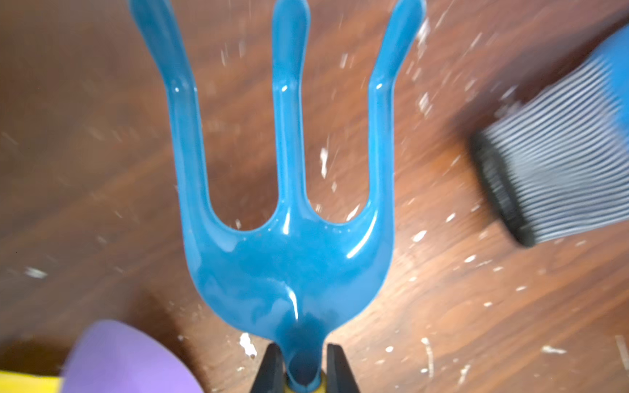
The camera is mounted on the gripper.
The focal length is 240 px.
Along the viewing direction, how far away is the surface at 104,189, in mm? 116mm
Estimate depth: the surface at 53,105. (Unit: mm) 111mm
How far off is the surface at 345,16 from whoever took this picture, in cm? 13.4cm
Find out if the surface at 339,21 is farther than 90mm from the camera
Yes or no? yes
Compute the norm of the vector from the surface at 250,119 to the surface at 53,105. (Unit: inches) 3.6in
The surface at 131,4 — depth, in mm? 115mm
